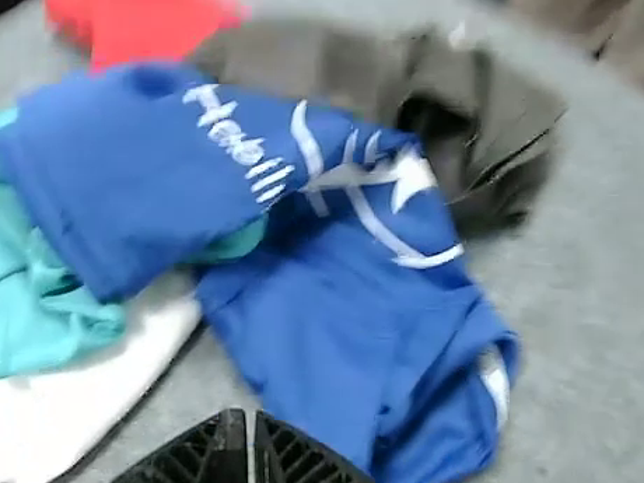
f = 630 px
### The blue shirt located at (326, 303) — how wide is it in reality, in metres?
0.123 metres

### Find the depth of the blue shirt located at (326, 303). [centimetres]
31.3 centimetres

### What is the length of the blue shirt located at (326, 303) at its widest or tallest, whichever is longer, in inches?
10.2 inches

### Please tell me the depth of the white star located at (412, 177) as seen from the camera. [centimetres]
32.5 centimetres

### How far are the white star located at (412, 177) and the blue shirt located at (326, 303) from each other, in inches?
3.1 inches

